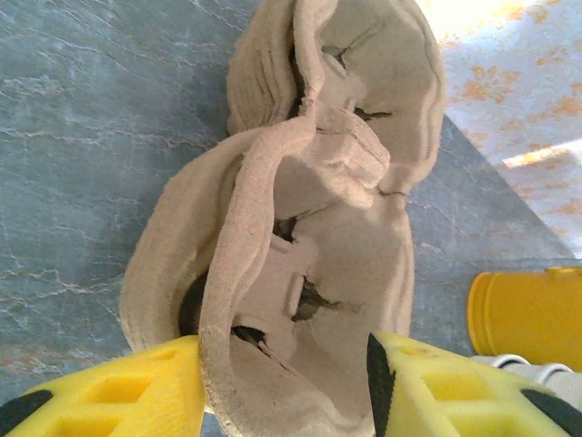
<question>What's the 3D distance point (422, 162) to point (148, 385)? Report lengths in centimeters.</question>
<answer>About 15.8cm</answer>
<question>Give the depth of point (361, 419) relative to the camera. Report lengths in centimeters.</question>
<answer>About 13.3cm</answer>
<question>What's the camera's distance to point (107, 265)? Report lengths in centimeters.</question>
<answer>About 16.7cm</answer>
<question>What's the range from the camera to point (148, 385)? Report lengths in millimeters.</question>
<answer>About 68mm</answer>
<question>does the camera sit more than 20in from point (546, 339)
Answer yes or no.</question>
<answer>No</answer>
